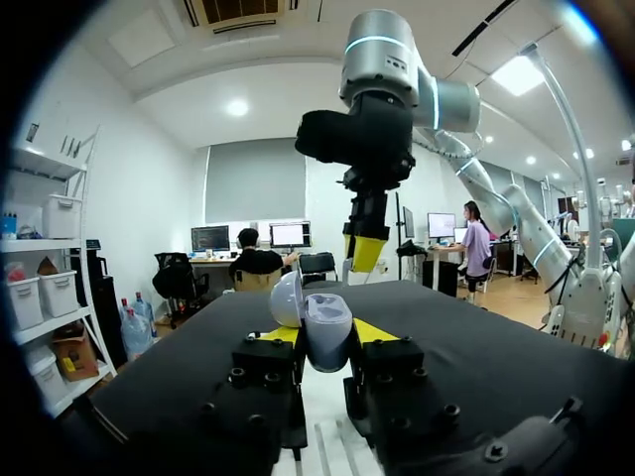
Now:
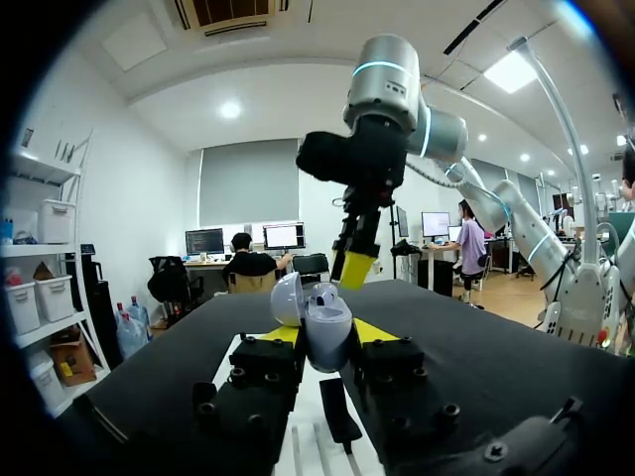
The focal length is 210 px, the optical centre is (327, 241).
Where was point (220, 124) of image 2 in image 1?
[227, 121]
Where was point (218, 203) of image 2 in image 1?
[224, 201]
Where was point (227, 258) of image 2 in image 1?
[233, 255]
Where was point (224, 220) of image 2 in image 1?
[230, 218]
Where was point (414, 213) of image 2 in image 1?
[420, 215]
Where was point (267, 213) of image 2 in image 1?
[273, 211]
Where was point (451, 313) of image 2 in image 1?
[456, 314]
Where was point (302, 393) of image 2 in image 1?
[321, 390]
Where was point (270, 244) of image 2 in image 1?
[276, 242]
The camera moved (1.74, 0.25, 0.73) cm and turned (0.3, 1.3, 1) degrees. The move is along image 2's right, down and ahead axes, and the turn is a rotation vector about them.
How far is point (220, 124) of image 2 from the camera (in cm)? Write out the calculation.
Same point in image 1: (227, 121)
Lens distortion: too large to triangulate
Estimated depth ≈ 206.7 cm
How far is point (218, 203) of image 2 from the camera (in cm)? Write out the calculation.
Same point in image 1: (224, 201)
Lens distortion: too large to triangulate
Estimated depth ≈ 268.7 cm
